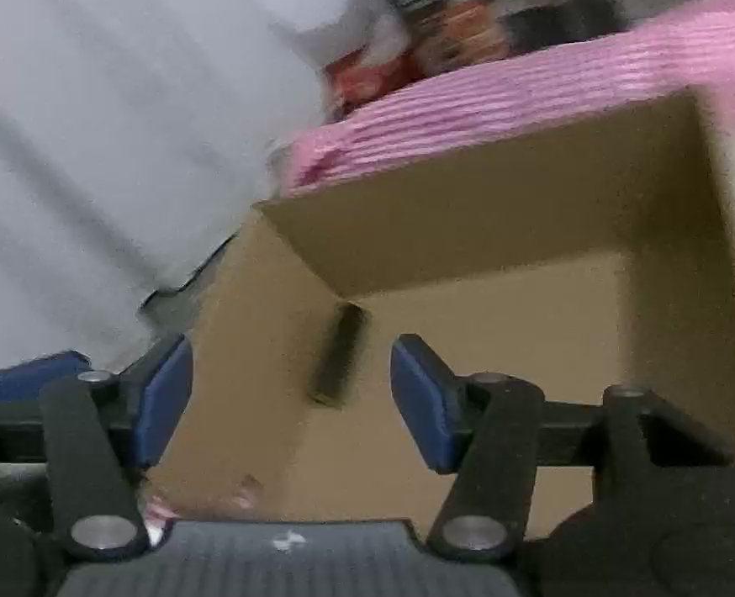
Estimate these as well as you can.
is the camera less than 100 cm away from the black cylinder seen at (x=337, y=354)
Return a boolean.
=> True
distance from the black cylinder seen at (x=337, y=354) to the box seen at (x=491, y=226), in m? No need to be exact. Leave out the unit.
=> 0.16
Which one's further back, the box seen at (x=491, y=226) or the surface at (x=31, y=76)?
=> surface at (x=31, y=76)
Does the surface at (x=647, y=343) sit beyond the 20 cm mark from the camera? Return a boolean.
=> True
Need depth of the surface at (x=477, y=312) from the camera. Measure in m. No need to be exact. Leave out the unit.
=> 0.46
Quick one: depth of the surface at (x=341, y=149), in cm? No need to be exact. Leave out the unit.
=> 67
